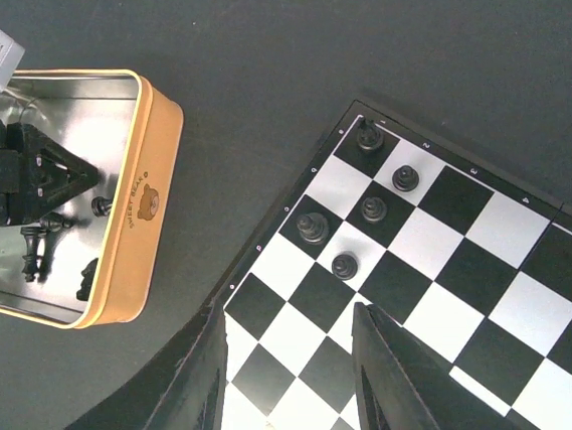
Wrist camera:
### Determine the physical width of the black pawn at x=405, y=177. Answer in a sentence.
The breadth of the black pawn at x=405, y=177 is about 15mm.

